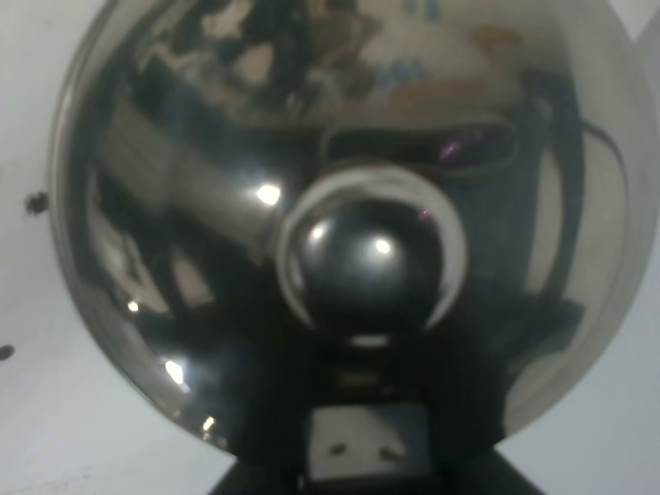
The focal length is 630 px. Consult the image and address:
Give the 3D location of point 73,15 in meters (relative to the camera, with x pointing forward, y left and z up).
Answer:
(0.166, 0.068, 0.061)

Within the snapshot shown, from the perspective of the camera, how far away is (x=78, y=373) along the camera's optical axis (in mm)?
286

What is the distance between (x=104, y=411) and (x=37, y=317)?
0.302 feet

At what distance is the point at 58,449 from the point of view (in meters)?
0.323

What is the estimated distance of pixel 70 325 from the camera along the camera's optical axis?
0.848 feet

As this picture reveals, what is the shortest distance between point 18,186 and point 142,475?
25.4 cm

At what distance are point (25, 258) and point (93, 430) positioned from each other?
0.142 m

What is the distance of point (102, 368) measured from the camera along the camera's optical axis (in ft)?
0.956

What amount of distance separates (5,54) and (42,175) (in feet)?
0.143

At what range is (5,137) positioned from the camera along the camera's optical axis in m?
0.181

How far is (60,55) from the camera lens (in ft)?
0.561

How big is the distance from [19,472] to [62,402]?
6.0cm

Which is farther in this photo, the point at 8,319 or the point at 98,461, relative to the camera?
the point at 98,461

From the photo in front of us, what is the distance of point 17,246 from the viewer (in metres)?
0.214

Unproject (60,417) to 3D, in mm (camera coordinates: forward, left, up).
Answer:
(304, 130, -80)

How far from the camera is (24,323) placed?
0.245m

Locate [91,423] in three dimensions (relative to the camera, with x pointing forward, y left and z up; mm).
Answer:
(321, 122, -88)

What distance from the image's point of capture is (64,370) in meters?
0.279
